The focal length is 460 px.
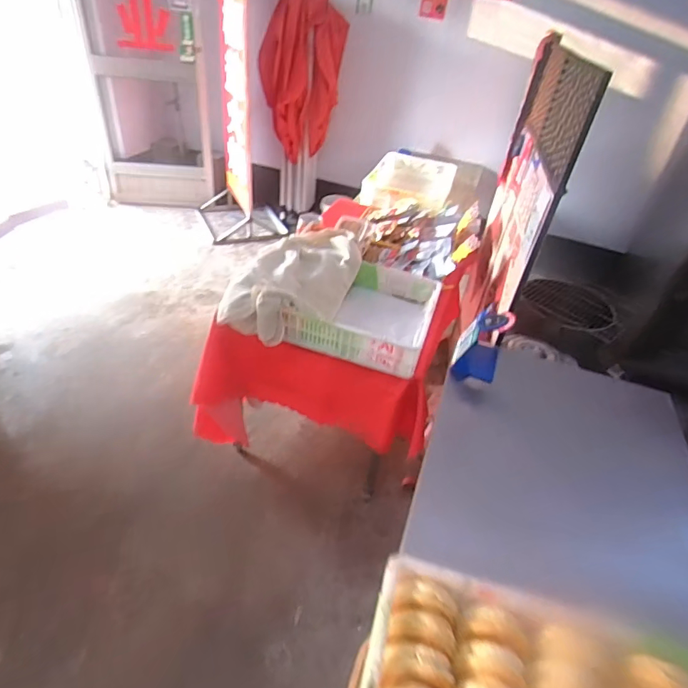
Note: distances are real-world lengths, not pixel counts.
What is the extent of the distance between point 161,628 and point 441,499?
3.155 ft

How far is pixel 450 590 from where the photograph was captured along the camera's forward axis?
69.1 cm

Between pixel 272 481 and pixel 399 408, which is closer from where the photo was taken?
pixel 399 408

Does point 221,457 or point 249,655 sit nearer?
point 249,655

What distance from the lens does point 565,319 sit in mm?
2244

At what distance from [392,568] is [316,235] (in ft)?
4.07

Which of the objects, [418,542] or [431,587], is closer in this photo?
[431,587]

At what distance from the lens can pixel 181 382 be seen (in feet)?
7.18

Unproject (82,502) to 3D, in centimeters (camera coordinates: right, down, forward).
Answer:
(-101.3, 61.4, 177.2)

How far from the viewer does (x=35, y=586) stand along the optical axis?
1.53 m

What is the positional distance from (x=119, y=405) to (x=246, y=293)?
1.04m

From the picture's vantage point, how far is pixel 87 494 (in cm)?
179.8

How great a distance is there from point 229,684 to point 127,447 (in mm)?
1025

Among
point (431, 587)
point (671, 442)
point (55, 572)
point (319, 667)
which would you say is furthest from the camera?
point (55, 572)

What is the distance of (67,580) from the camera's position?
1538 millimetres

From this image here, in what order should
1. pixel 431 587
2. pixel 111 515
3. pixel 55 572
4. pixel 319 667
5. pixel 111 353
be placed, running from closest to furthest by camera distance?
pixel 431 587, pixel 319 667, pixel 55 572, pixel 111 515, pixel 111 353

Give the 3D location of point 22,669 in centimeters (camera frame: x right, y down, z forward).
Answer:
(-94.8, 95.9, 134.8)

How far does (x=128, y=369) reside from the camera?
2.17 meters

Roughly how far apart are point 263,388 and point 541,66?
64.05 inches

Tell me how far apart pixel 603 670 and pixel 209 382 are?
5.329 ft

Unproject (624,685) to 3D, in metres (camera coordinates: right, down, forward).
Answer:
(0.378, 0.459, 0.617)

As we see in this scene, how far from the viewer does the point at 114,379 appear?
6.921ft

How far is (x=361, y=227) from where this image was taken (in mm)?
1832
